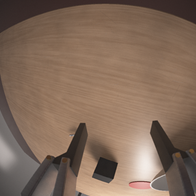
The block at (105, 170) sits 19.6 cm from the camera.
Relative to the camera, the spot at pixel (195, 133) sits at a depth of 11.6 cm.
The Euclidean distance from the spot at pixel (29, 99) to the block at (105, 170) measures 24.5 cm.
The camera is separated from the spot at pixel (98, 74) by 13.6 cm.
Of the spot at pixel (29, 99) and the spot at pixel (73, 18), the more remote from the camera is the spot at pixel (29, 99).
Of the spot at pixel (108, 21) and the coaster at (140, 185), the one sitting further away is the coaster at (140, 185).
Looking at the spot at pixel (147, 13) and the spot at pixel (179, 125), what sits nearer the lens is the spot at pixel (147, 13).
